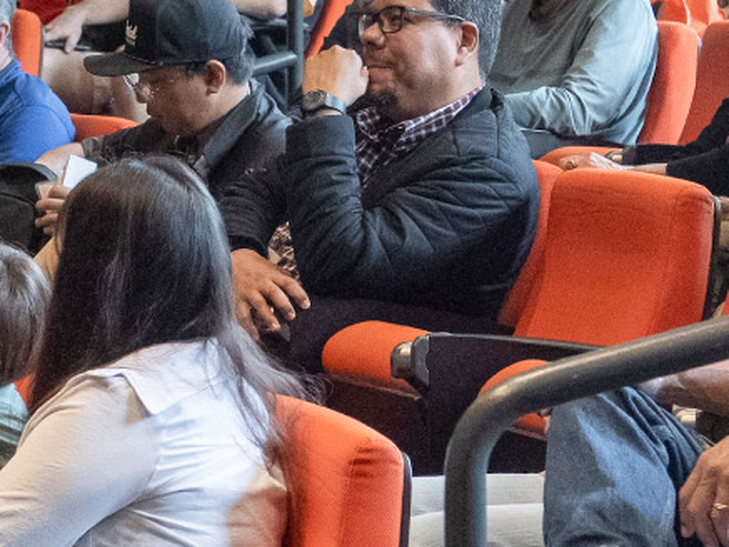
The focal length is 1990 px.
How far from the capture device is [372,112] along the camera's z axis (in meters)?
3.02

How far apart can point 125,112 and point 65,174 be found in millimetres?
1071

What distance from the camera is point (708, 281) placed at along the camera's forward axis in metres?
2.62

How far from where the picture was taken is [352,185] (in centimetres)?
285

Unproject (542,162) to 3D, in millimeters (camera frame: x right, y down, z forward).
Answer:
(279, -176, 3186)

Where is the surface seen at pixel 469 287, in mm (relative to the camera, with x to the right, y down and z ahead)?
(147, 20, 2855)

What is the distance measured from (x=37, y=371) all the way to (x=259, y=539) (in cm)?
26

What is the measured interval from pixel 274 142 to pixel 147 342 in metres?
1.37

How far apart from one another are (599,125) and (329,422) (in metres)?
2.00

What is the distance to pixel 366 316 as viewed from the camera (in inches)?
112

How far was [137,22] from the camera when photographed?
3.02 meters

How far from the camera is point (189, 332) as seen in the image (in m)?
1.73

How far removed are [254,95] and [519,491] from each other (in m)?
1.12

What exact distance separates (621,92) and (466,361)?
122 cm

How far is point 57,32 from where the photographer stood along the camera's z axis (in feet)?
15.4

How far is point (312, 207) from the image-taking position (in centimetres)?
283

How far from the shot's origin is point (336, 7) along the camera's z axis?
14.9ft

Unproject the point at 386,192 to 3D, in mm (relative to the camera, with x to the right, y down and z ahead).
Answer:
(30, -118, 2907)

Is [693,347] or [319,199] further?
[319,199]
